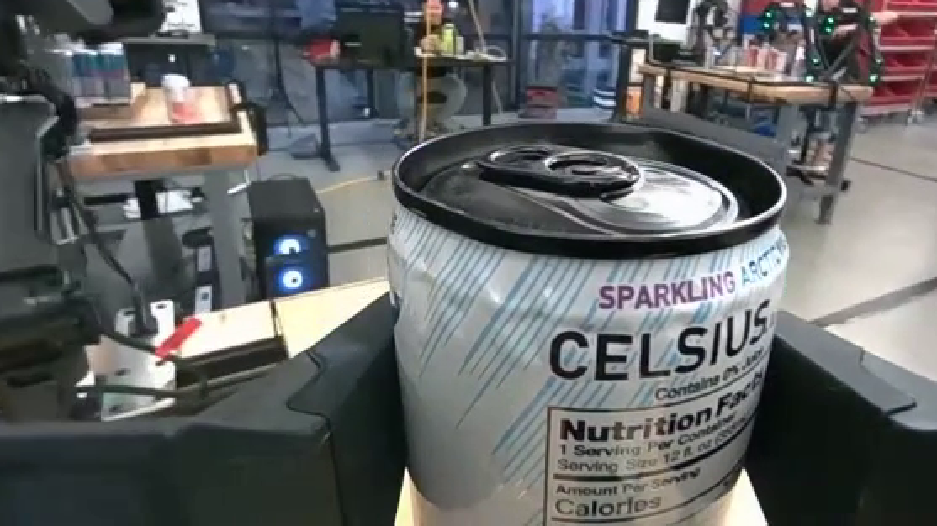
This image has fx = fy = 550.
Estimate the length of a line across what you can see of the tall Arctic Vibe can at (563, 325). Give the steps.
True size ~ 4.9 cm
Opposite edges: (397, 325), (772, 325)
Size in the image = 772 - 397 = 375 px
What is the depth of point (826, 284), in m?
2.500
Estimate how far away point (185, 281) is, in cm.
183.9
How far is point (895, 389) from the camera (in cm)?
6.4
